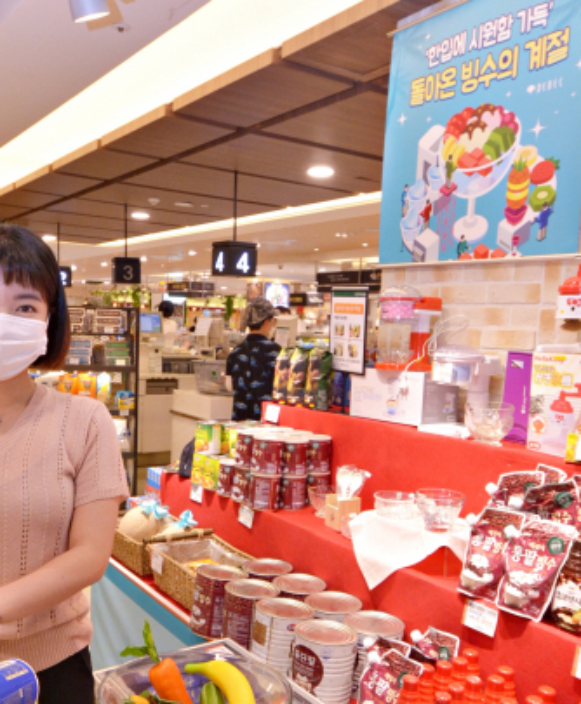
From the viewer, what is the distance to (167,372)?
33.2 ft

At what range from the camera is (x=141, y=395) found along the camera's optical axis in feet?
31.2

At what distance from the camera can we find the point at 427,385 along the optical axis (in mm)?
2832

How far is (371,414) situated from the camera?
3.04 meters

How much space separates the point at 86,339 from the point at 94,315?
0.46 metres

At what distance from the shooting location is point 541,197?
2875mm

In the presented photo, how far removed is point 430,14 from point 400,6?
14 cm

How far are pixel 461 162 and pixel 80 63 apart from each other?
133 inches

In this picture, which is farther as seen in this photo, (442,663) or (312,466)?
(312,466)

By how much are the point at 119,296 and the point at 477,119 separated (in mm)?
7768

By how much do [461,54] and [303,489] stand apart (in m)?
1.85

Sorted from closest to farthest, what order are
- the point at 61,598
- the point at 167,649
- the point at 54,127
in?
the point at 61,598 < the point at 167,649 < the point at 54,127

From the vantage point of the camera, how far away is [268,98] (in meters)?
5.05

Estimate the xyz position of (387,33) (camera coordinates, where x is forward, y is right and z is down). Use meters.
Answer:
(3.82, 0.45, -1.45)

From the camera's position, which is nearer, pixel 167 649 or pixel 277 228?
pixel 167 649

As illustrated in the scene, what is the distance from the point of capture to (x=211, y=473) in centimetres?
345

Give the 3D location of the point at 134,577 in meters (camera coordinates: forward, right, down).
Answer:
(3.38, -0.73, 1.06)

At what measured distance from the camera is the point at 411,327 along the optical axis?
3201mm

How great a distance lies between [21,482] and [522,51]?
7.98 feet

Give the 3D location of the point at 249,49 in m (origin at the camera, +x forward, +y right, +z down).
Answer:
(5.34, -0.28, -1.94)

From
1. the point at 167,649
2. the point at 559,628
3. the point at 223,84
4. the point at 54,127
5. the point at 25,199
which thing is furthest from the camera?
the point at 25,199

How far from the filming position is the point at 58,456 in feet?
5.35
